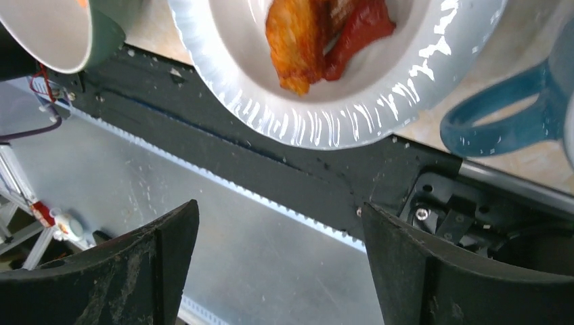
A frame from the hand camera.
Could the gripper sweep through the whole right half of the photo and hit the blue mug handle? Yes
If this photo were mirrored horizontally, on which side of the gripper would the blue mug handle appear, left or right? Left
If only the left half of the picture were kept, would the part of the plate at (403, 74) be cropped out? Yes
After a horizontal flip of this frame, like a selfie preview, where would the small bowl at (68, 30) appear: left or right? Right
